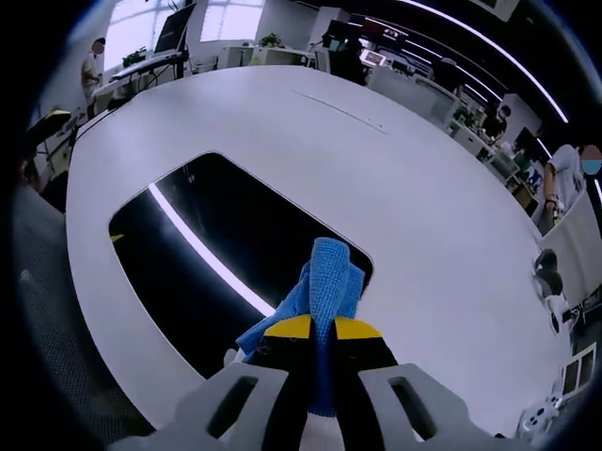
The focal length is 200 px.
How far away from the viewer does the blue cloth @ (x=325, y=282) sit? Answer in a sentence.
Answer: The range from the camera to the blue cloth @ (x=325, y=282) is 11.3cm.
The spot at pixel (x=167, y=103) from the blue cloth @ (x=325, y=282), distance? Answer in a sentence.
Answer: Measured point to point, the spot at pixel (x=167, y=103) and the blue cloth @ (x=325, y=282) are 51.5cm apart.
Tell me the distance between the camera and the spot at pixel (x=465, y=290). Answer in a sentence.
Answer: The spot at pixel (x=465, y=290) lies at roughly 17.7cm from the camera.
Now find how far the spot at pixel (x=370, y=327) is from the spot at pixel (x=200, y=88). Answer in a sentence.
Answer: The distance separating the spot at pixel (x=200, y=88) and the spot at pixel (x=370, y=327) is roughly 62.0cm.
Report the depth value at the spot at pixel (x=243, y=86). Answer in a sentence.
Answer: Looking through the camera, the spot at pixel (x=243, y=86) is about 42.7cm away.
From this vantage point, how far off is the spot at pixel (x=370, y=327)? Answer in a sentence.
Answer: The spot at pixel (x=370, y=327) sits 8.6cm from the camera.
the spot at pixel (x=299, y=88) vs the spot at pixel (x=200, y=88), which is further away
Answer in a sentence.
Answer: Of the two, the spot at pixel (x=299, y=88) and the spot at pixel (x=200, y=88), the farther is the spot at pixel (x=299, y=88).
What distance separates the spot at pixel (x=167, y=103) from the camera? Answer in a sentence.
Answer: Judging by eye, the spot at pixel (x=167, y=103) is 30.4cm from the camera.
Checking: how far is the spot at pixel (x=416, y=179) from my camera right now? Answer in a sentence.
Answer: Seen from the camera, the spot at pixel (x=416, y=179) lies at a depth of 29.8cm.
